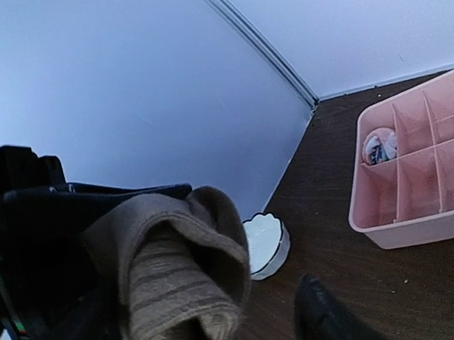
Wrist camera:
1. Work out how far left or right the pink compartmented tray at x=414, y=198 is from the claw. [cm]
right: 31.1
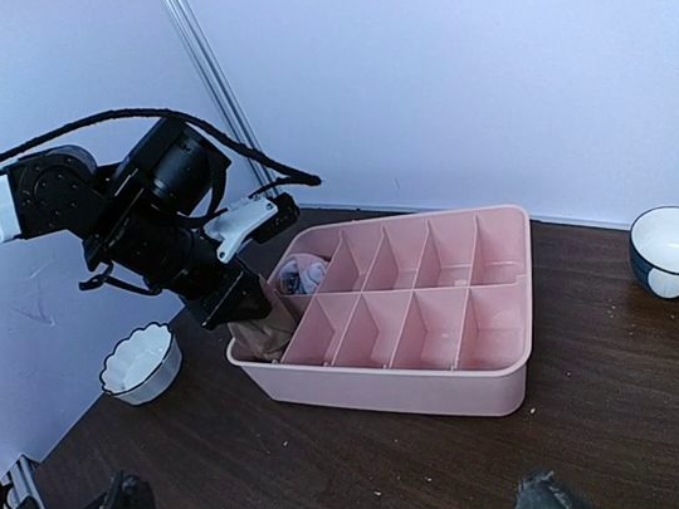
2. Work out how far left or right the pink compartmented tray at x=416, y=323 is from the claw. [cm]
right: 9.0
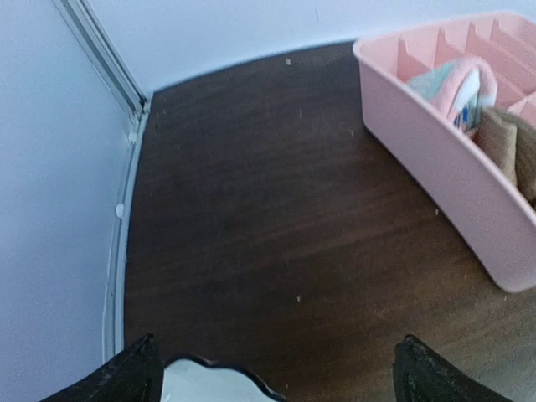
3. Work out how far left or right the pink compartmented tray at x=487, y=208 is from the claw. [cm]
right: 12.8
